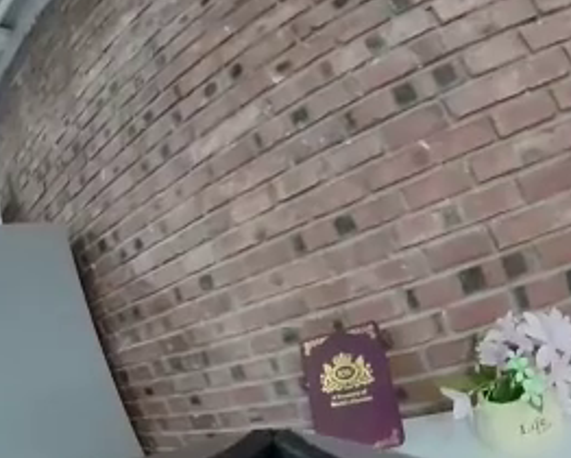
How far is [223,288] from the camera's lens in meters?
0.75

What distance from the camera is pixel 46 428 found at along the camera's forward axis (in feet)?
2.08

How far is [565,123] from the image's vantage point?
1.485 feet

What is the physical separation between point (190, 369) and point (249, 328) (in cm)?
24.1

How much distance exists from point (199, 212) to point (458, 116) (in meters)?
0.58

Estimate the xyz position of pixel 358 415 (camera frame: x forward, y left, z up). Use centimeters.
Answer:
(50.4, -12.9, -31.8)

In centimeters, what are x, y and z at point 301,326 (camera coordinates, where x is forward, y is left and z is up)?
(66.4, -3.5, -20.2)

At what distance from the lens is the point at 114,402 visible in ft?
2.70

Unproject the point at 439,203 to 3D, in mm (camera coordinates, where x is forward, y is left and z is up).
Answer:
(550, -268, 47)

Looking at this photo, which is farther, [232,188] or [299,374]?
[232,188]

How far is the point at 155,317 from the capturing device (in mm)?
849

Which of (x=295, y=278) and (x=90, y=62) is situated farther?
(x=90, y=62)

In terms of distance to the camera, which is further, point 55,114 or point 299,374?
point 55,114

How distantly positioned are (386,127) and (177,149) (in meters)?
0.49

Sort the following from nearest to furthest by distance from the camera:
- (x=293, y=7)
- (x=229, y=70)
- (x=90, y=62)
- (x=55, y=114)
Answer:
(x=293, y=7)
(x=229, y=70)
(x=90, y=62)
(x=55, y=114)

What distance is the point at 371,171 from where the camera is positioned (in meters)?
0.60

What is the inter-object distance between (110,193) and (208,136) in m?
0.39

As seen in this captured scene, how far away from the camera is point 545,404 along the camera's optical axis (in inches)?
12.03

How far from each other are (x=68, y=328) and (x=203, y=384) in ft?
1.42

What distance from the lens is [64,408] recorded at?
697mm

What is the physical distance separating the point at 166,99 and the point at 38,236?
552 mm

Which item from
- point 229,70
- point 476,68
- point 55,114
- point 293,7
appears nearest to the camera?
point 476,68

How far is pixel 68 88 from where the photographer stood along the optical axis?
100.8 centimetres
